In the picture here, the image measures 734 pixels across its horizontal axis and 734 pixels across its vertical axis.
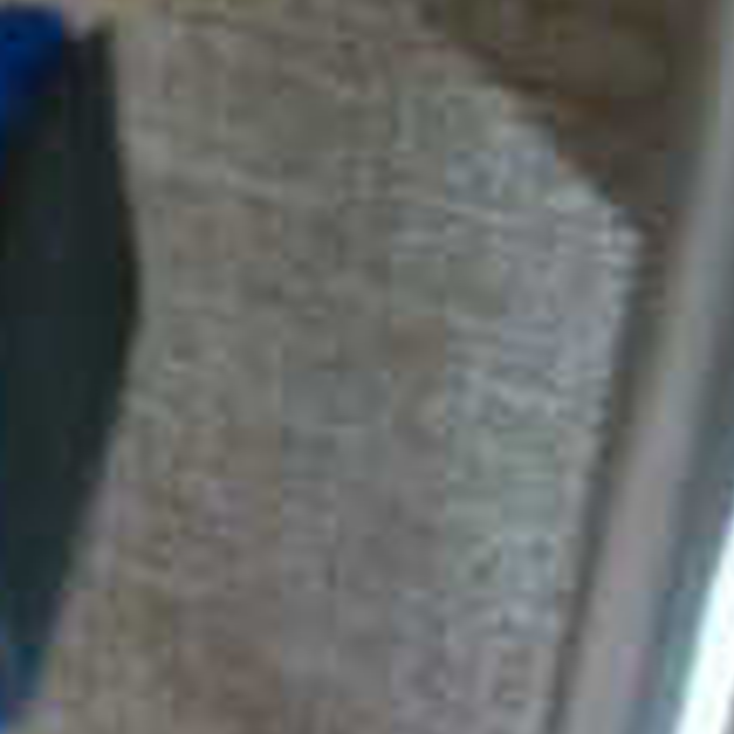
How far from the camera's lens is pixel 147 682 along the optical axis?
113 millimetres

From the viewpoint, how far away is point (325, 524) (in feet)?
0.31

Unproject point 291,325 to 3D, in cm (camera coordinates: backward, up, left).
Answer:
(-8.9, 0.3, 0.8)

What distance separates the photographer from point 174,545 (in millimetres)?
103

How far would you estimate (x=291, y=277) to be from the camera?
0.09 metres

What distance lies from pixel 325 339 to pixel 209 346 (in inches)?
0.54

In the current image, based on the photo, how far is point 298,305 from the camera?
88 mm

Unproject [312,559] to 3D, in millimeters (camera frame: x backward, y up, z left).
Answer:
(-97, -17, 6)

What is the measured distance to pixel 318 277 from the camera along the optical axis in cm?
8.6

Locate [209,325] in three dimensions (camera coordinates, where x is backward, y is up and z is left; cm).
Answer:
(-9.2, 0.3, 1.7)

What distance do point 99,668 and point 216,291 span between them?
0.05 meters

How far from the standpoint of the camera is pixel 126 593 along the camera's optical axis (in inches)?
4.27

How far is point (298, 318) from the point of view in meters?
0.09

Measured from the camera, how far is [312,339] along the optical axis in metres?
0.09

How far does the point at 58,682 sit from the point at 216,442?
0.139 ft

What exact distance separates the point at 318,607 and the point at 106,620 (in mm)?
31
